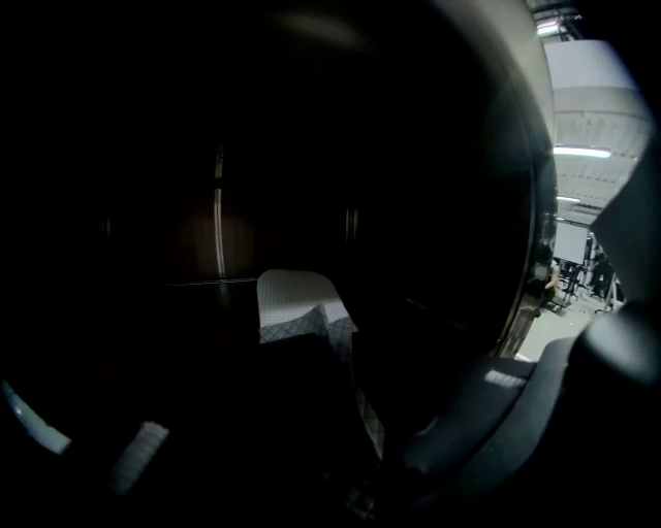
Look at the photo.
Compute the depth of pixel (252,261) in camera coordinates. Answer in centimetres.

36.6 centimetres

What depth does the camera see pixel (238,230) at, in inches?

13.4 inches

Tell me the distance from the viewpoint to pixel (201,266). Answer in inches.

12.6 inches

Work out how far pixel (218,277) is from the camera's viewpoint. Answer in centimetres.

34.0 centimetres

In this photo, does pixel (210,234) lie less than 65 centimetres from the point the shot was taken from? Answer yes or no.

yes

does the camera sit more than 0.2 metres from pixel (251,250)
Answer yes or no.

yes

